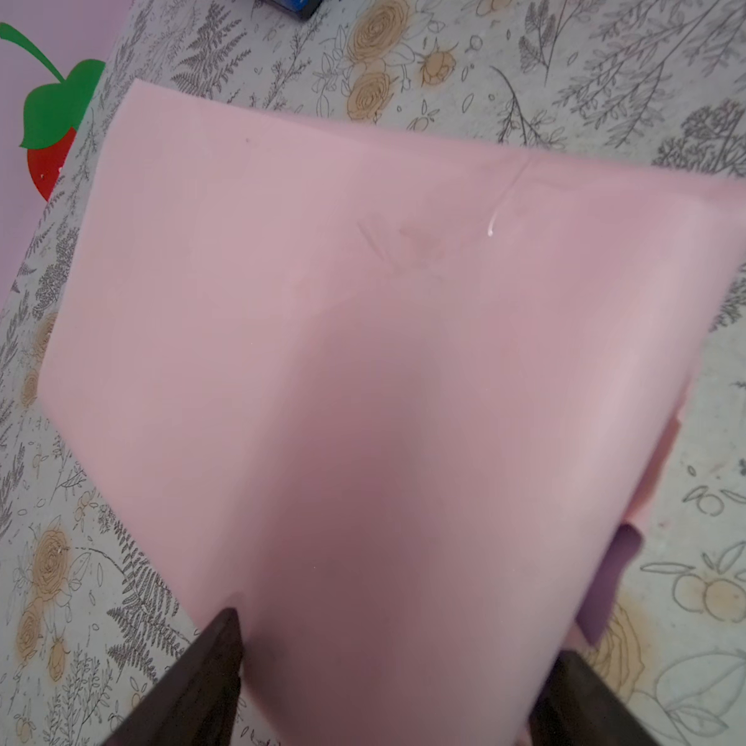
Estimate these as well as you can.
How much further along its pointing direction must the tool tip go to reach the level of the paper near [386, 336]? 21 millimeters
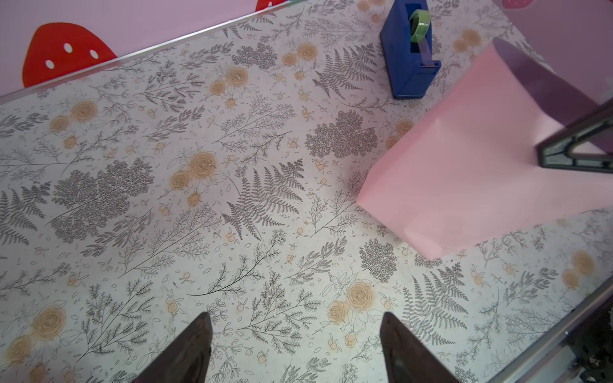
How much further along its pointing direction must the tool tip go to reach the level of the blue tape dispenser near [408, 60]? 367 millimeters
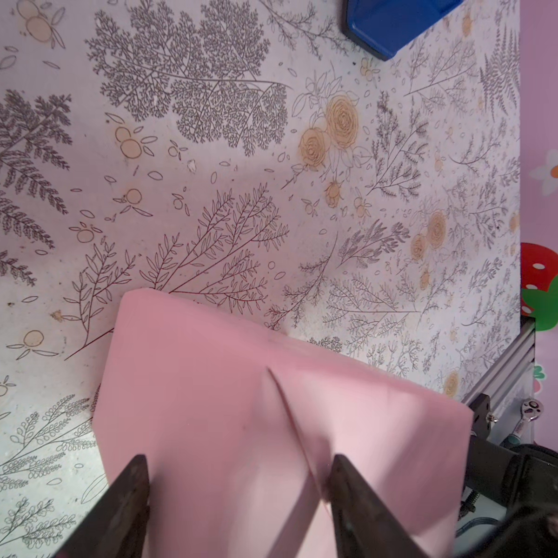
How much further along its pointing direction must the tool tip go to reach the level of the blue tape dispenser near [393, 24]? 236 millimeters
